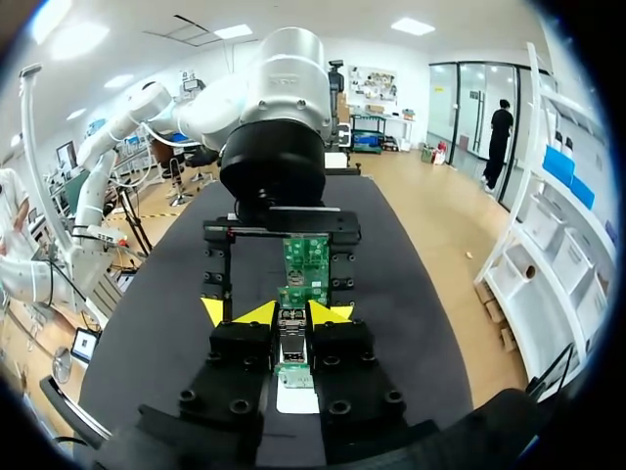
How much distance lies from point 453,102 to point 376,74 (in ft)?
5.65

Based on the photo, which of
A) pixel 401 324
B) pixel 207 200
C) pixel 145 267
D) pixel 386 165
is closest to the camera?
pixel 401 324

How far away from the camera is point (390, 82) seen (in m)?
3.25

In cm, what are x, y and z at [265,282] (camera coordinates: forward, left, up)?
(38.6, 6.7, -10.4)

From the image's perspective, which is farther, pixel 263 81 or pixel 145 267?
pixel 145 267

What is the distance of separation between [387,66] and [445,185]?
2837 millimetres

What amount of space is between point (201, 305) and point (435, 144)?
510.4 cm

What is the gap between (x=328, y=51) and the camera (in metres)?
2.95

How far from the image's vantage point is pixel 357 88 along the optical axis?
339.8cm

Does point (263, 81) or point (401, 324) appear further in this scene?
point (401, 324)

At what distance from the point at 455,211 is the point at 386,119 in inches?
105.48

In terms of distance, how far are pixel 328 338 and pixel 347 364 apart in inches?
0.55

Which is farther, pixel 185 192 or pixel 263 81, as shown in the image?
pixel 185 192

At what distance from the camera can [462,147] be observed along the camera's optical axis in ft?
9.63

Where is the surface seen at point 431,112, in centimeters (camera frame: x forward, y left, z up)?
(347.2, -302.0, 267.0)

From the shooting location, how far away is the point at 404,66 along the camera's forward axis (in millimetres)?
2978

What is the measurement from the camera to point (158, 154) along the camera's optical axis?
203.1 centimetres

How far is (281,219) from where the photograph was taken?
0.555ft

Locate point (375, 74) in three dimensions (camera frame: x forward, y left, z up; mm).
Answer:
(3191, -1546, 3171)

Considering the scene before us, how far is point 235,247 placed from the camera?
0.47 m

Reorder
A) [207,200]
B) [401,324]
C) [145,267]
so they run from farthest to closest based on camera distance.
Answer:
1. [207,200]
2. [145,267]
3. [401,324]

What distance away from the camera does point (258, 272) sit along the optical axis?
1.338 feet

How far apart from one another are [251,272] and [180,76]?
506.0 centimetres
